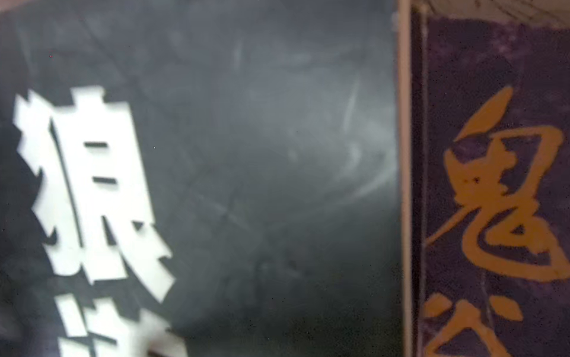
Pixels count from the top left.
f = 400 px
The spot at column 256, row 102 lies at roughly 6.4 cm from the camera.
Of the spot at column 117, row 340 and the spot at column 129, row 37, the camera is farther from the spot at column 117, row 340.
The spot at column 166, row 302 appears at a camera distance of 8.6 cm.
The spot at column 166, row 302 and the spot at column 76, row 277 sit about 3.1 cm from each other.
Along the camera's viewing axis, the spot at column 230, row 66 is 6.4 cm out.
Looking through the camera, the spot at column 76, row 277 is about 10.0 cm away.
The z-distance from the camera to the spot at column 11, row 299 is 11.5 cm.
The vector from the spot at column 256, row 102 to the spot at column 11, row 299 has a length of 10.3 cm.
